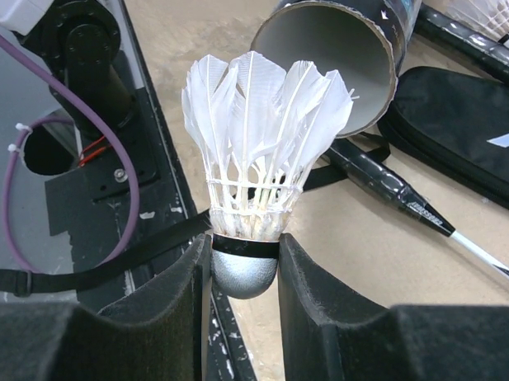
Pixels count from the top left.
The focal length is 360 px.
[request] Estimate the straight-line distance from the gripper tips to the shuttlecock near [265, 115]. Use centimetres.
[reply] It's 5.6 cm.
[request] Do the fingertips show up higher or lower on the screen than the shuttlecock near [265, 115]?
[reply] The fingertips are lower in the photo.
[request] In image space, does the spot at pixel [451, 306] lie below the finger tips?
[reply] Yes.
